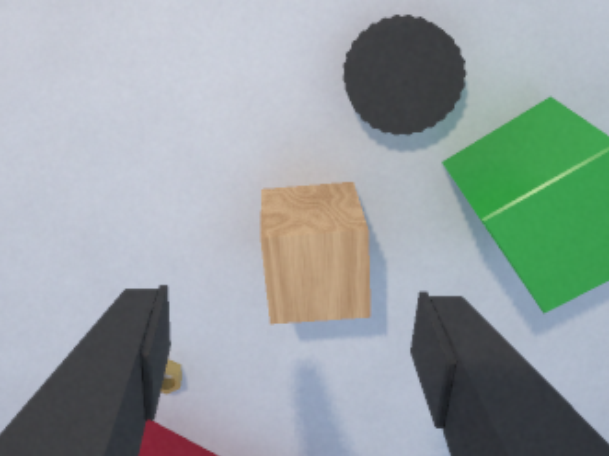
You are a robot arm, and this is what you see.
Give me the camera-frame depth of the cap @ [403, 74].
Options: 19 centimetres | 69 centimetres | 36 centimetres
19 centimetres
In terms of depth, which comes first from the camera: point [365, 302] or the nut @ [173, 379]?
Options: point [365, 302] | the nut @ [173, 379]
point [365, 302]
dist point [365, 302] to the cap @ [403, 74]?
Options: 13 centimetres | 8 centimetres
8 centimetres
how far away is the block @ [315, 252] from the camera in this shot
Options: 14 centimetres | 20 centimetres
20 centimetres
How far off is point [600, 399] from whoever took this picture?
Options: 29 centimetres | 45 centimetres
29 centimetres
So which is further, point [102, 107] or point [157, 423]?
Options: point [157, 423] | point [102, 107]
point [157, 423]
